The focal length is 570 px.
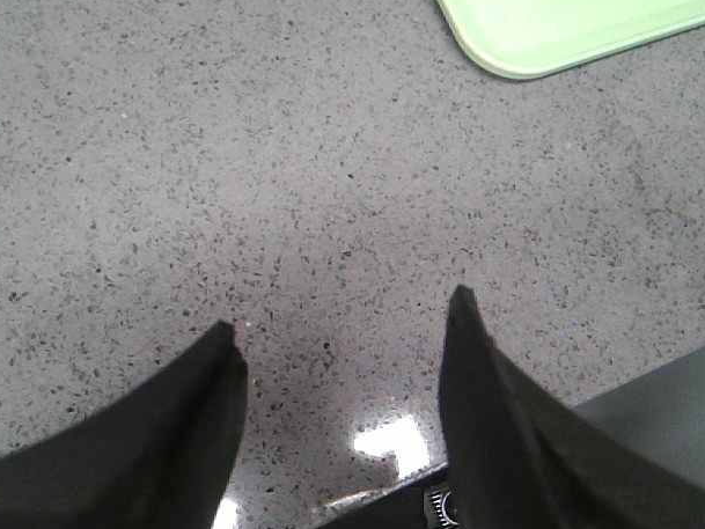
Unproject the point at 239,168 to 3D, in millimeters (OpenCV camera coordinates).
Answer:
(-52, -44, 258)

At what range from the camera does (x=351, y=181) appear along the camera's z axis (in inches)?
10.37

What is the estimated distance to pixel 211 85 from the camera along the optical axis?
0.876 ft

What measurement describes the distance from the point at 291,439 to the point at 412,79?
17.8 centimetres

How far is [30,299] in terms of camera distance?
0.769ft

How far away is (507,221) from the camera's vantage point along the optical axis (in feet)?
0.87

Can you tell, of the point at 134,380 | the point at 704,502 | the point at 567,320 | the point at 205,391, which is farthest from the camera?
the point at 567,320

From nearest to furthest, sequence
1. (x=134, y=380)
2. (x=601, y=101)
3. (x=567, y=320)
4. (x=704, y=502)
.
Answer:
(x=704, y=502) < (x=134, y=380) < (x=567, y=320) < (x=601, y=101)

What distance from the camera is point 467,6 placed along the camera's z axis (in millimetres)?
290

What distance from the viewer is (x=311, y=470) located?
0.23 m

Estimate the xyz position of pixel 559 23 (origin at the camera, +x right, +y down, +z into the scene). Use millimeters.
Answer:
(110, -127, 296)

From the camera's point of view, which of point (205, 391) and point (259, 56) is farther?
point (259, 56)

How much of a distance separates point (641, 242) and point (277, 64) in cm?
19.5

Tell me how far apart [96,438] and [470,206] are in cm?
21.6

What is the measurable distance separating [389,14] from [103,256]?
0.18 m

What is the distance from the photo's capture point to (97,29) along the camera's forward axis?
267 mm

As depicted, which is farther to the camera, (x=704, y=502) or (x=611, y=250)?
(x=611, y=250)

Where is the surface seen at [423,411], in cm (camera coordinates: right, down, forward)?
(3.0, 6.1, 24.1)

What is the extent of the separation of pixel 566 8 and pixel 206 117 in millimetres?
198

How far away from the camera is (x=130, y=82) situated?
0.861 ft

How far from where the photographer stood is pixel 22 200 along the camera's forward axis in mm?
244

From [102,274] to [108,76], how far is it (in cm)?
9.4
